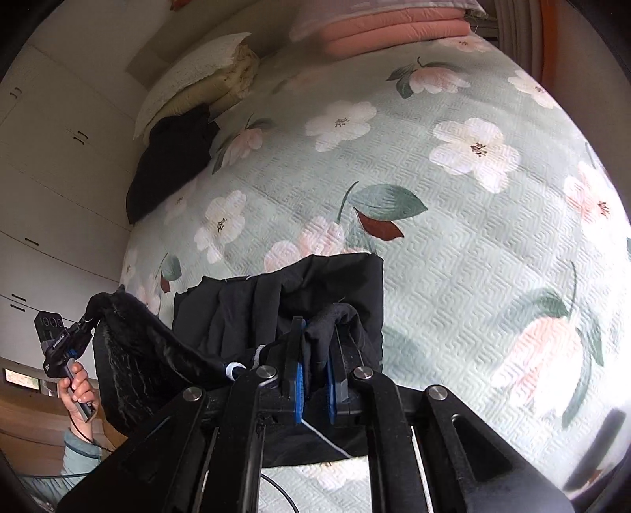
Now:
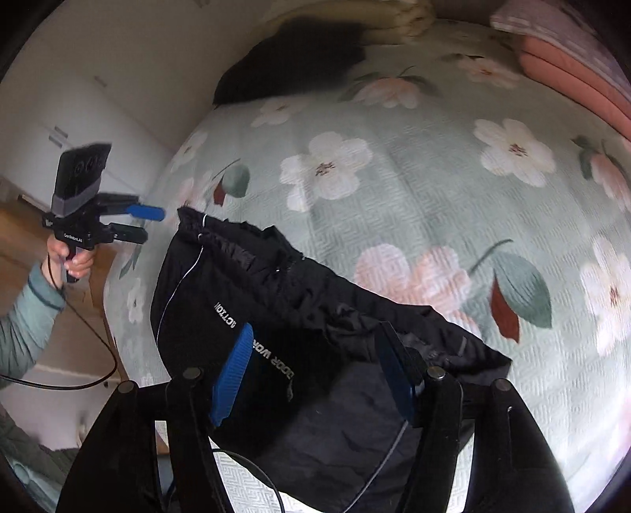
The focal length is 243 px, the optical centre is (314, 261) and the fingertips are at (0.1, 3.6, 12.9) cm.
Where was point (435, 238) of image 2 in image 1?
[304, 218]
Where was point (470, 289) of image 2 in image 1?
[344, 230]
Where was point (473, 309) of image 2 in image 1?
[354, 241]
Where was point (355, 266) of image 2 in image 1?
[264, 269]
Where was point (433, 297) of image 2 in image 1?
[321, 253]
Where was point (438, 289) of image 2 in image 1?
[322, 246]
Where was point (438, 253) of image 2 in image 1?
[310, 225]
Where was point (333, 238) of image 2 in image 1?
[244, 263]
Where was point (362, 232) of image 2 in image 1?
[259, 246]
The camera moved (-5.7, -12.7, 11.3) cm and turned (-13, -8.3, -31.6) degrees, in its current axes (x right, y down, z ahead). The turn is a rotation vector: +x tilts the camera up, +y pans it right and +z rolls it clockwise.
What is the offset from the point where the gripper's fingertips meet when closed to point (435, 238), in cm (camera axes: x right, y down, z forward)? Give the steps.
Same point in image 1: (304, 218)
Lens distortion: small
Corrected for the turn = (304, 218) rotated by (13, 8.3, 31.6) degrees = (380, 171)
Shift in y = 171 - 238 = -67 px
Pixels from centre = 171 - 261 = -90 px
Depth = (focal length * move down - pixels from centre * move ahead) / shift = (243 * (-12.7) - (-90) * 11.3) / (-67) = (-3086.1 - (-1017)) / (-67) = -2069.1 / (-67) = 30.9 cm
Right of the camera: about 16.9 cm
Down from the camera: about -3.3 cm
From the fingertips = (right, down, depth) - fingertips = (16.9, -3.3, 30.9) - (0.1, 3.6, 12.9) = (16.8, -6.9, 18.0) cm
Is that point where the fingertips would close? no
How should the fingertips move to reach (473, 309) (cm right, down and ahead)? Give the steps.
Same point in image 1: (354, 241)
Lens distortion: too large to triangulate
Estimated depth: about 26.4 cm
Right of the camera: about 20.9 cm
Down from the camera: about 6.3 cm
From the fingertips = (right, down, depth) - fingertips = (20.9, 6.3, 26.4) - (0.1, 3.6, 12.9) = (20.8, 2.7, 13.5) cm
Is that point where the fingertips would close? no
